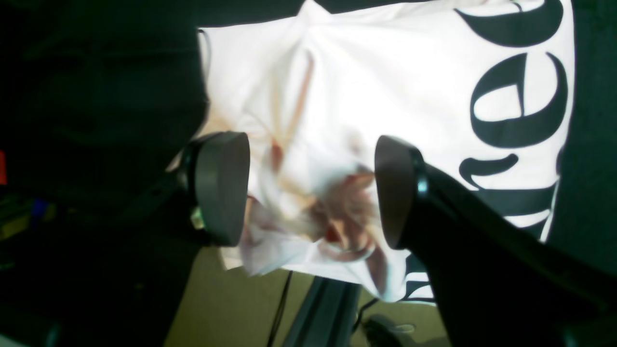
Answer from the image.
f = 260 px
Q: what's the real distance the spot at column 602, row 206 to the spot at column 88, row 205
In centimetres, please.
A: 48.6
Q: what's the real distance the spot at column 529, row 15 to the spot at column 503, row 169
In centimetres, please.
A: 9.4
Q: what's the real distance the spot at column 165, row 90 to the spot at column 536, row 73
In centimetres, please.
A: 28.4
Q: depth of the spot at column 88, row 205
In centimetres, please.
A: 32.1
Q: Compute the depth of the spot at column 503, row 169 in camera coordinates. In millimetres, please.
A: 178
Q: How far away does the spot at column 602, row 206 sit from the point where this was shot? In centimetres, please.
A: 16.9
